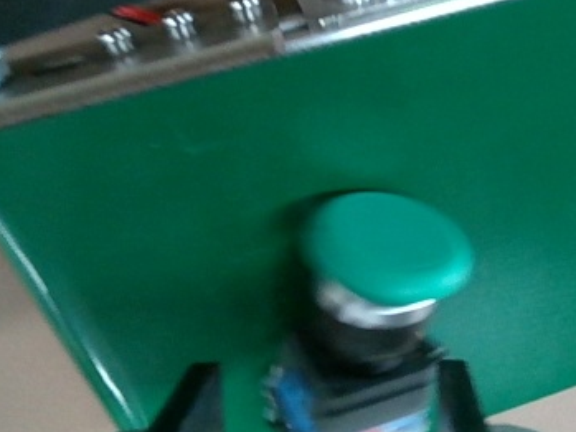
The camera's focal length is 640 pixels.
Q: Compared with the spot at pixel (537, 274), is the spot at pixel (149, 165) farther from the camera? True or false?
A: False.
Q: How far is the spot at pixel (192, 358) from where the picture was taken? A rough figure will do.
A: Around 0.19 m.
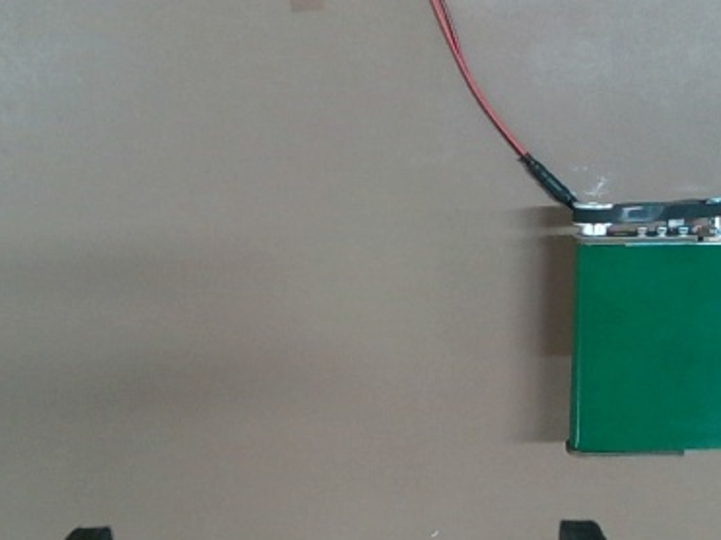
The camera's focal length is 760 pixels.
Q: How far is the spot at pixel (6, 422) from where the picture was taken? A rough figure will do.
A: Around 0.61 m.
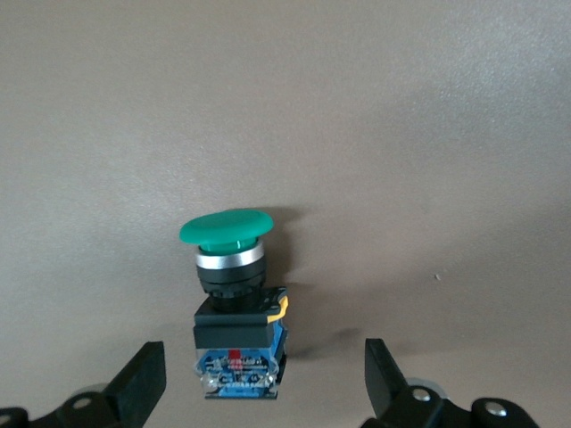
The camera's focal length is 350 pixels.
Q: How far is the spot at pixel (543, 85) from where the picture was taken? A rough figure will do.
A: Around 0.14 m.
